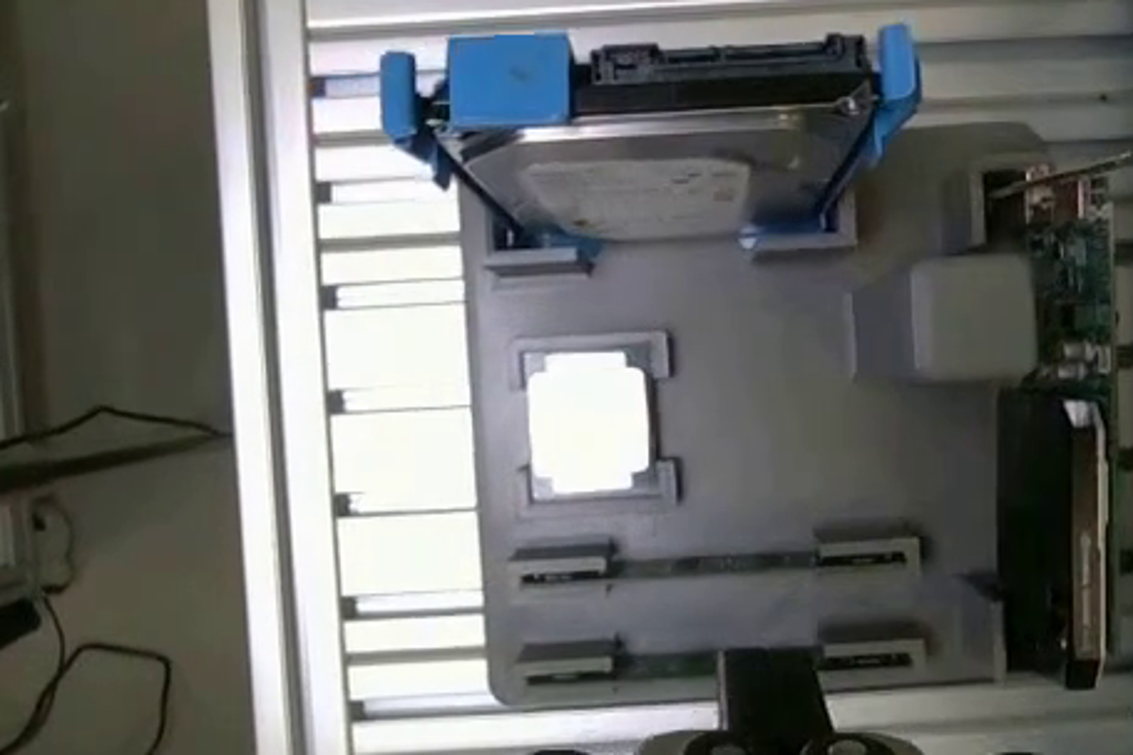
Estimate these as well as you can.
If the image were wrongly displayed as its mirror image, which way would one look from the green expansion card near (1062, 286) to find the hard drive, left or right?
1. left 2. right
2. right

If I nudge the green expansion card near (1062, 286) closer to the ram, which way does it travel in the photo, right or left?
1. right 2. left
2. left

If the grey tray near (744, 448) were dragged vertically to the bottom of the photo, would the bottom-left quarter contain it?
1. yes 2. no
2. no

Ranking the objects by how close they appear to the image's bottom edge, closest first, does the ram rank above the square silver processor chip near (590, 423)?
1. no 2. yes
2. yes

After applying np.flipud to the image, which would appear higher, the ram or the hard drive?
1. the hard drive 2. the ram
2. the ram

